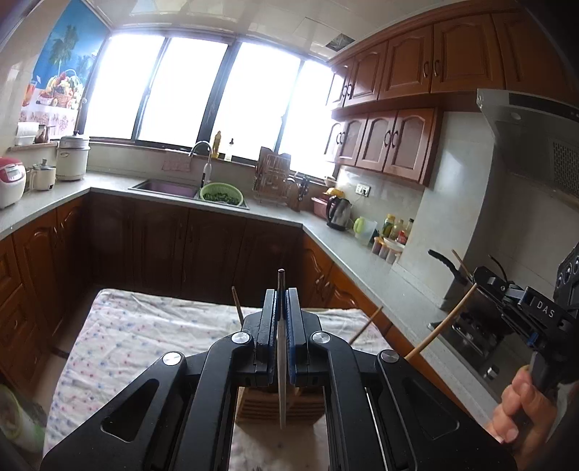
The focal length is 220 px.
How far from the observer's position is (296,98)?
1831 millimetres

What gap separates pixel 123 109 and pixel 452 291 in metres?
2.67

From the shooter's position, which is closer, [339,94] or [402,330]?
[402,330]

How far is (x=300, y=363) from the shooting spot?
71mm

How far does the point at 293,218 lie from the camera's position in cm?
151.4

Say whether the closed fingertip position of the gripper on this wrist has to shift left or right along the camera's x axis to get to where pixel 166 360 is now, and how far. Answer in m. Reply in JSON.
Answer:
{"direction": "left", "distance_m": 0.040}

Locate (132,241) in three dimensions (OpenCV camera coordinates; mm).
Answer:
(-923, 23, 1197)

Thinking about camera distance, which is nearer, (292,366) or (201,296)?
(292,366)

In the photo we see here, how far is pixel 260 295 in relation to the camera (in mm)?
1560

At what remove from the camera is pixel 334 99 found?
1566 millimetres

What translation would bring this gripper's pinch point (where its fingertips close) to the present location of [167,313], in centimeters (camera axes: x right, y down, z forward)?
(-26.2, 14.3, 32.8)

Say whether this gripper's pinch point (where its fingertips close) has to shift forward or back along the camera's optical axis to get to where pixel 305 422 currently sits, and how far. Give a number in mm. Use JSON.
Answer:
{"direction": "forward", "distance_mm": 156}

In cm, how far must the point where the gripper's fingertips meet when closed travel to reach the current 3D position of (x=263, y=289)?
145.7

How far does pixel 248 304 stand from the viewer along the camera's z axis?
156.6cm

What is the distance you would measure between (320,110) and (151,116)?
5.183ft

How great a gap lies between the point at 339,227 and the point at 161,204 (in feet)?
3.93

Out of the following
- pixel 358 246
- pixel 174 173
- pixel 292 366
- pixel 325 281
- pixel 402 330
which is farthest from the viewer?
pixel 174 173

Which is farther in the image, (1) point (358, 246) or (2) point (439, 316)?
(1) point (358, 246)

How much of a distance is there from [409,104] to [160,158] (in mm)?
1786

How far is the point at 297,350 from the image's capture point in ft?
0.25

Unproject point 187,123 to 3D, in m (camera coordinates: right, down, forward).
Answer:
(-0.810, -1.011, 1.684)

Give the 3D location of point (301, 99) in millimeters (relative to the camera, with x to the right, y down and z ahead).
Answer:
(225, -1321, 1848)

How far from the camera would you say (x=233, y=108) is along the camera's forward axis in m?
1.74

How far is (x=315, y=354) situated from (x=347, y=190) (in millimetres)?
2059

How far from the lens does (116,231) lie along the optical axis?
1144 mm

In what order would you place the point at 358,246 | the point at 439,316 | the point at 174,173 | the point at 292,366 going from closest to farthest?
the point at 292,366 → the point at 439,316 → the point at 358,246 → the point at 174,173

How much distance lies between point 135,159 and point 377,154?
182.4 cm
